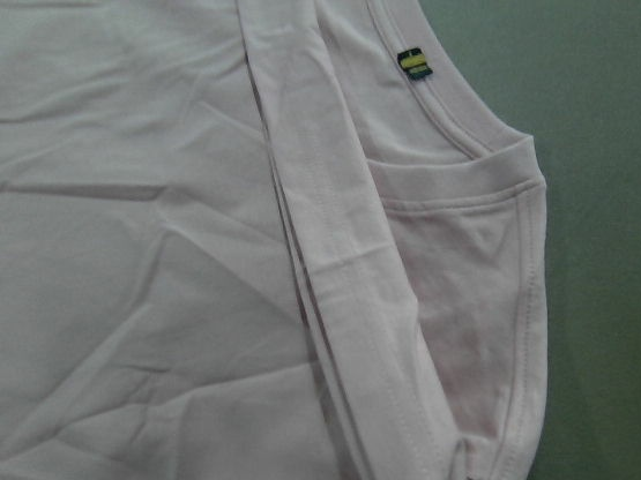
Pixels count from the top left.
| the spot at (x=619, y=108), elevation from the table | 0.0 cm |
